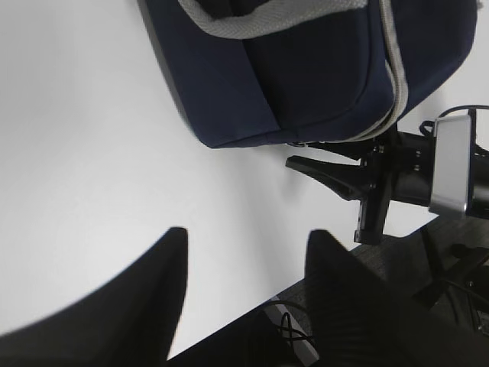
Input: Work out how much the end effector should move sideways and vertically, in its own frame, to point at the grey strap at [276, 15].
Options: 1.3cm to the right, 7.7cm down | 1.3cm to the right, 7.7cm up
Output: 1.3cm to the right, 7.7cm up
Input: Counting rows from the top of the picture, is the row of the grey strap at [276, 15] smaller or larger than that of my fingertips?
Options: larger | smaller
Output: smaller
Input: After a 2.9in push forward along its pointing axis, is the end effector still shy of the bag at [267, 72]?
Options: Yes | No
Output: Yes
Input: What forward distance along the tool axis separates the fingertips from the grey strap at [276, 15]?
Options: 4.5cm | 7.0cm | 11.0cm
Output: 11.0cm
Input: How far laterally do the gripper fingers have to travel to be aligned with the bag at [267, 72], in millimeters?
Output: 11mm to the right
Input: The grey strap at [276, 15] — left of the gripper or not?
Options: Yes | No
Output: No
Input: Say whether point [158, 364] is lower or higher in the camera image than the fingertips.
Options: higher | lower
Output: lower
